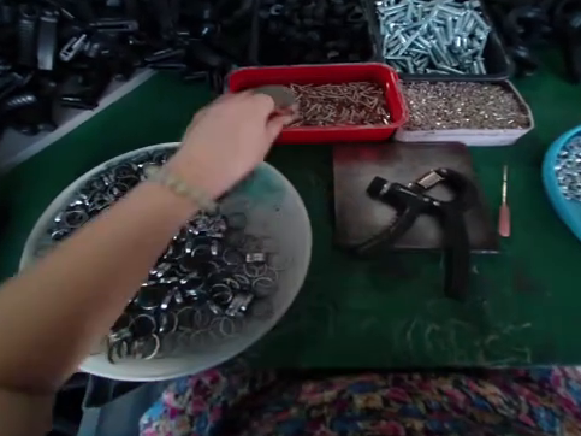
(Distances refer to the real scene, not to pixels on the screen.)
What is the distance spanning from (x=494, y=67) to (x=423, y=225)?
30.2 centimetres

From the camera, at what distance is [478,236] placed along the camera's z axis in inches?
15.18

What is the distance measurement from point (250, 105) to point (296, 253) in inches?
7.91

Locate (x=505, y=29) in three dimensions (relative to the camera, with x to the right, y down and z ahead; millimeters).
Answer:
(292, -323, 427)

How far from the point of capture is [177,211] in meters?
0.226

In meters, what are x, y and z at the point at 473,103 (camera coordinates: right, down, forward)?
(0.224, -0.180, 0.425)

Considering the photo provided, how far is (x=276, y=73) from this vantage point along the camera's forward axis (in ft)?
1.328

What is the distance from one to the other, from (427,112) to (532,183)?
15.2cm

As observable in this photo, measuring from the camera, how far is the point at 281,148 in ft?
1.466

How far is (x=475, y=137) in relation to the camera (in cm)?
41.2

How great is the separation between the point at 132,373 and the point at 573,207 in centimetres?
45.8

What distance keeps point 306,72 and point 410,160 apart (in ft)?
0.609

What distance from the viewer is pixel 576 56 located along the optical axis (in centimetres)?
44.4

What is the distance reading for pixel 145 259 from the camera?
0.768 feet

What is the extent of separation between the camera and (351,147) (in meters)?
0.433

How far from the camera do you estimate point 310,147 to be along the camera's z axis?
1.426 ft

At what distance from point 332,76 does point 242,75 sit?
0.113 metres

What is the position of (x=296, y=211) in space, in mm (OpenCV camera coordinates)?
(6, -11, 404)
